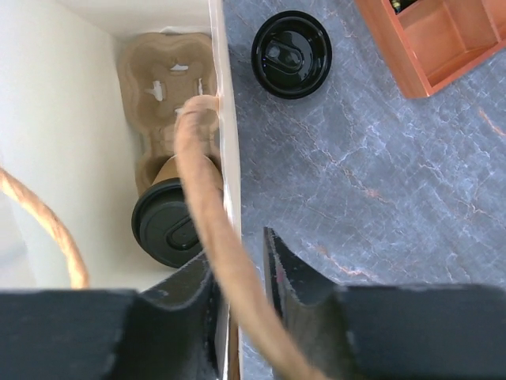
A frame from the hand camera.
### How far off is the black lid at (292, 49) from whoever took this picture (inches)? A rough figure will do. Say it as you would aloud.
Fourteen inches.

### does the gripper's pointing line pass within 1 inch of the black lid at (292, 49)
No.

